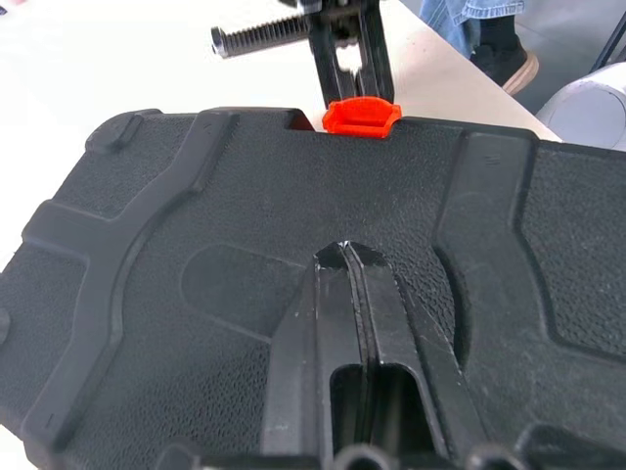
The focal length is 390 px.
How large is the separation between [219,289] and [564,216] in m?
0.102

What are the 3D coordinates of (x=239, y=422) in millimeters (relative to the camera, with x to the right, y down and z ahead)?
(-19, 47, 98)

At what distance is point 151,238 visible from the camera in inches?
5.46

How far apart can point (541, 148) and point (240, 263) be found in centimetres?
9.6

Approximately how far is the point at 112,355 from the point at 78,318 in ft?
0.076

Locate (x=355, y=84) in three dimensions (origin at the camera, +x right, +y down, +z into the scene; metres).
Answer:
(0.018, -0.066, 0.168)

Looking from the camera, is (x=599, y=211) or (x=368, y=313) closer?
(x=368, y=313)

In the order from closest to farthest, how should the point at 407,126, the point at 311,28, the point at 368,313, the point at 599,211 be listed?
1. the point at 368,313
2. the point at 599,211
3. the point at 407,126
4. the point at 311,28

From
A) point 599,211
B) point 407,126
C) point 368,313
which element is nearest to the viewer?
point 368,313

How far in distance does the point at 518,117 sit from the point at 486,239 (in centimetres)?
10.8

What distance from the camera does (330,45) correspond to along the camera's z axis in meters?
0.159

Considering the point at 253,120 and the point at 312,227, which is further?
the point at 253,120

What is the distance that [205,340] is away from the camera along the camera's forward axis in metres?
0.113

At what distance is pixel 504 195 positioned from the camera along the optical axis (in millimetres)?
110

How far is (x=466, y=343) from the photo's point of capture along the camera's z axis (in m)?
0.094

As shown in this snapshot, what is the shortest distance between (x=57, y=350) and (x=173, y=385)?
0.167ft

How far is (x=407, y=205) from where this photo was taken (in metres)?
0.119

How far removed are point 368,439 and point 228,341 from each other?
0.060 m

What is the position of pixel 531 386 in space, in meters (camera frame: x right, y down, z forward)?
(0.050, 0.034, 0.087)

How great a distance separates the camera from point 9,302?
0.149 meters

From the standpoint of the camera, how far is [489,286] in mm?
101

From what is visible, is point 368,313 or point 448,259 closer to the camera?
point 368,313

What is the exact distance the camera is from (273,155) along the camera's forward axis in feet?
0.460
